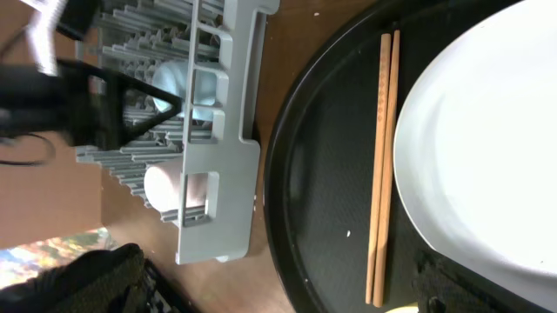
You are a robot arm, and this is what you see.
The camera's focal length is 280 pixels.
Question: The round black tray @ (319, 155) — left of the gripper or not? (yes/no)
Answer: No.

Question: Along the line the hand is pointing, how far ahead of the fingertips does the round black tray @ (319, 155) lie in metres? No need to be exact.
Answer: Around 0.20 m.

